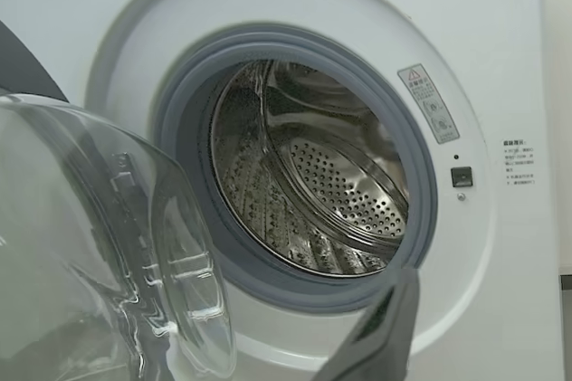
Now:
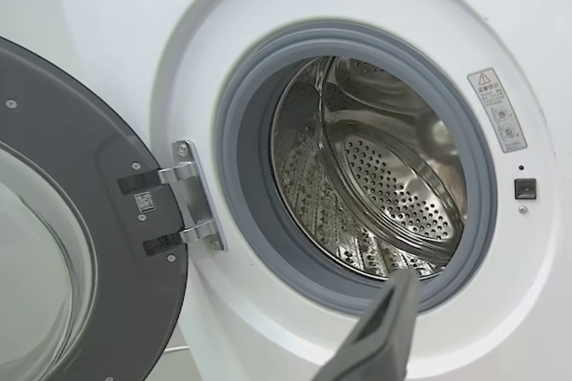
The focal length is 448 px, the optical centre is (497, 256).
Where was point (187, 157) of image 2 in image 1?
[127, 167]
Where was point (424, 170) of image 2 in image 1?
[372, 169]
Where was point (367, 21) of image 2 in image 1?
[296, 24]
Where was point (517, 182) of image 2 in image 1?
[453, 171]
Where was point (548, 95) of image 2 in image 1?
[474, 87]
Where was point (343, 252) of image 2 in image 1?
[295, 254]
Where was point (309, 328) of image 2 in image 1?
[265, 329]
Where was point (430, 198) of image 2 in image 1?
[380, 196]
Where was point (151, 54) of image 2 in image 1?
[81, 66]
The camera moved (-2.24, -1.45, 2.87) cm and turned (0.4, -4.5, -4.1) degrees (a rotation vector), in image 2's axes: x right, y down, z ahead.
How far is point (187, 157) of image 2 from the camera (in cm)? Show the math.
In image 1: (127, 167)
Lens distortion: too large to triangulate
Estimated depth: about 53.3 cm
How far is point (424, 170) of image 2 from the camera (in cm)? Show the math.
In image 1: (372, 169)
Lens distortion: small
Corrected for the turn = (372, 169) rotated by (-0.4, 4.5, 4.1) degrees = (416, 166)
Disparity in x = 416 - 424 = -8 px, too small to triangulate
Estimated depth: about 87.2 cm
